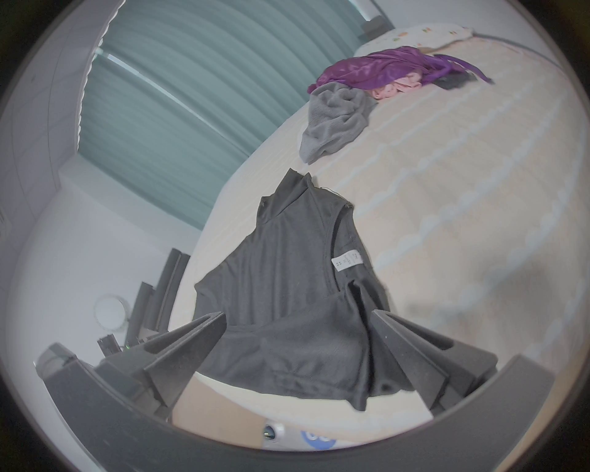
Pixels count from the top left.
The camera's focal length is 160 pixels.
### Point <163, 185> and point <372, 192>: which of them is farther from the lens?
Point <163, 185>, by depth.

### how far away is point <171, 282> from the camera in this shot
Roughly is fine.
1.8 m or so.

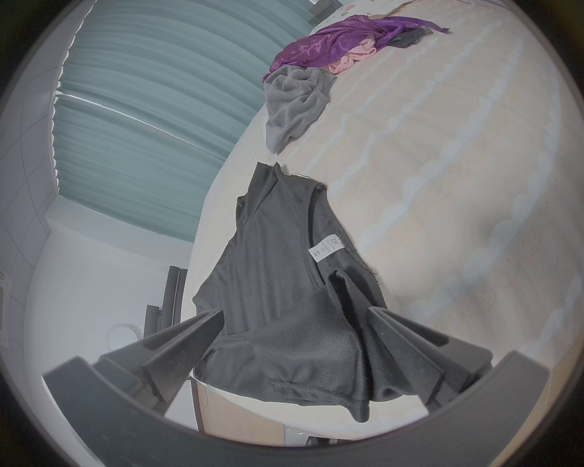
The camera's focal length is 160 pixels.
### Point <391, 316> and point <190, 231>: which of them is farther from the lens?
Point <190, 231>, by depth.

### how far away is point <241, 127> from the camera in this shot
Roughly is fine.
1.3 m or so.

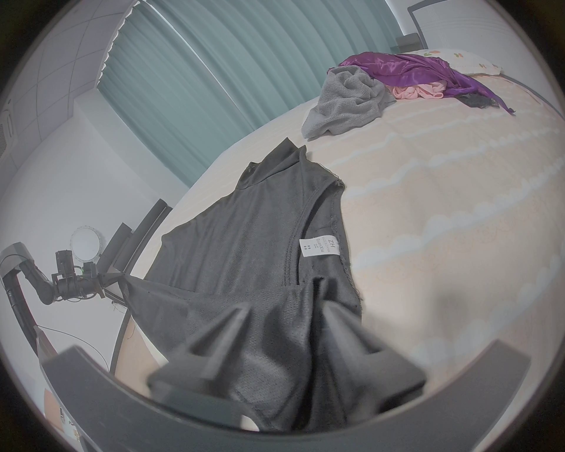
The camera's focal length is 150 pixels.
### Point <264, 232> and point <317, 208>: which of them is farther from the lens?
Point <264, 232>, by depth.

